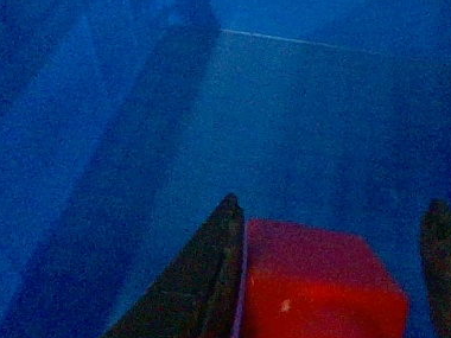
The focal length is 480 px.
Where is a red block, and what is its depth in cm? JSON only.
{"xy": [321, 299], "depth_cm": 8.2}
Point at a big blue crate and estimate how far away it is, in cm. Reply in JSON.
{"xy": [77, 45], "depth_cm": 29.7}
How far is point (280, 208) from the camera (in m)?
0.343
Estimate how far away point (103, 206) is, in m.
0.328
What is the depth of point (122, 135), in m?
0.373
